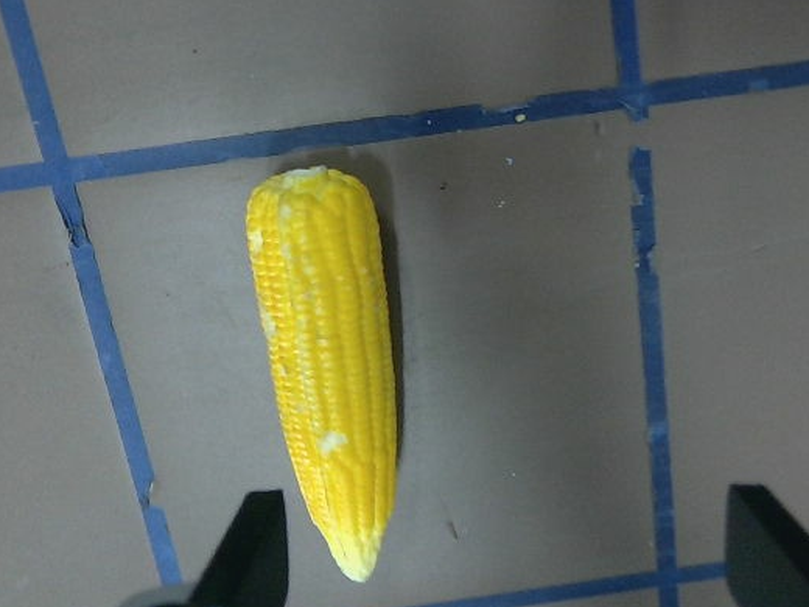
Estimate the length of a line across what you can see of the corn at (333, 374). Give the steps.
Real size ≈ 4.7 cm
Opposite edges: (274, 383), (392, 366)
Size in the image = √((392 − 274)² + (383 − 366)²) = 119 px
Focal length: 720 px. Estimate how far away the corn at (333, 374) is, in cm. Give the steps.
Distance = focal length × real size ÷ size in the image = 720 × 4.7 ÷ 119 = 28.4 cm
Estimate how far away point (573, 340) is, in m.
0.324
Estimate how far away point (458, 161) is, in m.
0.300
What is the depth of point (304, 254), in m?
0.261
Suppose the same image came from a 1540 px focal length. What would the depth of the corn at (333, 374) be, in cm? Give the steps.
Distance = focal length × real size ÷ size in the image = 1540 × 4.7 ÷ 119 = 60.8 cm
